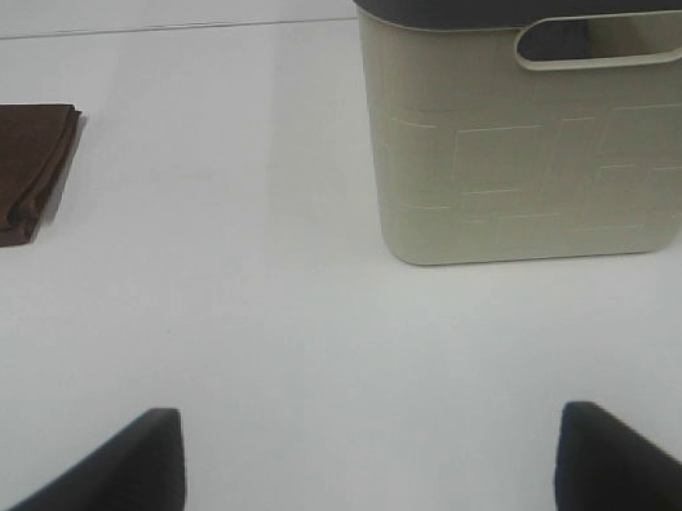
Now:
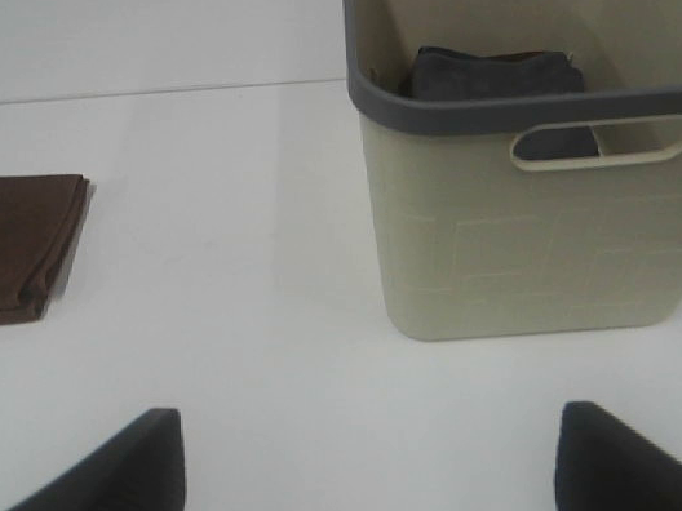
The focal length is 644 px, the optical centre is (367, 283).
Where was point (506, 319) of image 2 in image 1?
[505, 244]
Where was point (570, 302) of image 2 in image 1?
[569, 226]
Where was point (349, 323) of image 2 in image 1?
[345, 251]
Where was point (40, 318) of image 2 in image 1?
[30, 241]
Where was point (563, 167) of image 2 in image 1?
[568, 67]
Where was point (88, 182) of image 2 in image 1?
[79, 113]
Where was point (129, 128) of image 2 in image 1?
[122, 61]
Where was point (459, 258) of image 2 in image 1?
[458, 173]
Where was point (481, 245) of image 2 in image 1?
[481, 158]
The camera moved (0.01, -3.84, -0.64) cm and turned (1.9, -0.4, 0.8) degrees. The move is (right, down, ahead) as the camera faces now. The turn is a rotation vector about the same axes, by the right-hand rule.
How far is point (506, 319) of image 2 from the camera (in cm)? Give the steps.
In image 1: (505, 244)
Lens distortion: small
Without the rotation = (505, 244) rotated by (-1.9, 0.4, -0.8) degrees = (509, 263)
Shift in y = 263 - 319 = -56 px
Pixels from centre = 263 - 283 = -20 px
Depth = (focal length * move down - pixels from centre * move ahead) / shift = (644 * (-3.84) - (-20) * (-0.64)) / (-56) = (-2472.96 - 12.8) / (-56) = -2485.76 / (-56) = 44.4 cm
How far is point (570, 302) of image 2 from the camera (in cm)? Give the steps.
In image 1: (569, 226)
Lens distortion: small
Without the rotation = (569, 226) rotated by (-1.9, 0.4, -0.8) degrees = (573, 245)
Shift in y = 245 - 302 = -57 px
Pixels from centre = 245 - 283 = -38 px
Depth = (focal length * move down - pixels from centre * move ahead) / shift = (644 * (-3.84) - (-38) * (-0.64)) / (-57) = (-2472.96 - 24.32) / (-57) = -2497.28 / (-57) = 43.8 cm
